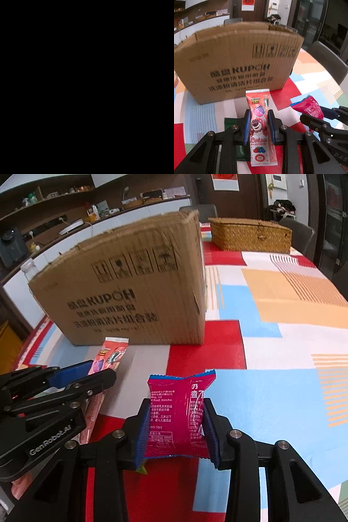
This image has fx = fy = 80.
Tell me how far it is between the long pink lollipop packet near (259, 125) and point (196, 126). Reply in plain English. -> It comes to 165mm.
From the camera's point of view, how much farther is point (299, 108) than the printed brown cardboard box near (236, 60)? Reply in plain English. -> The gap is 23mm.
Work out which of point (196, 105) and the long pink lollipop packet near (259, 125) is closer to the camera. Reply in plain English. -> I'd say the long pink lollipop packet near (259, 125).
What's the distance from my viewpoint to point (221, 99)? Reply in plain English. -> Maybe 185mm.
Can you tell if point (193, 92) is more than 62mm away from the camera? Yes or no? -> Yes.
